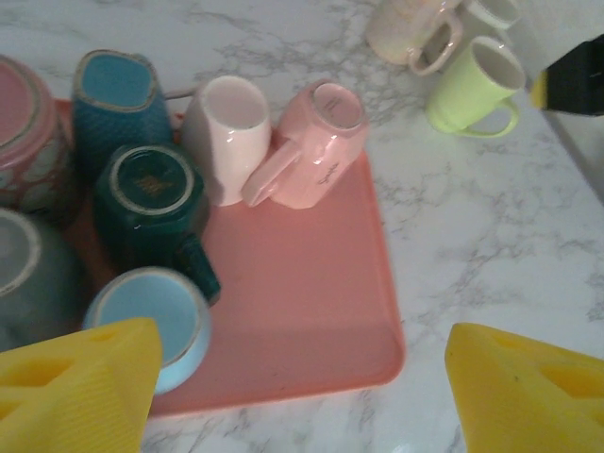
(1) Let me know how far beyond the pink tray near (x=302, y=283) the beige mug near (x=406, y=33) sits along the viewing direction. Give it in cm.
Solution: 12.6
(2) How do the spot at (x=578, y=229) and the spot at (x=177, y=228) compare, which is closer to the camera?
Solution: spot at (x=177, y=228)
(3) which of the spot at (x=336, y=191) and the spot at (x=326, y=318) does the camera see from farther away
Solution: spot at (x=336, y=191)
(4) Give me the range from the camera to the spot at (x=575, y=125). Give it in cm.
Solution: 65.2
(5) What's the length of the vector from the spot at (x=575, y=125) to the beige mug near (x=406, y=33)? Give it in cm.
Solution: 39.9
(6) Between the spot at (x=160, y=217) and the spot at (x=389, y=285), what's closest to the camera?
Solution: spot at (x=160, y=217)
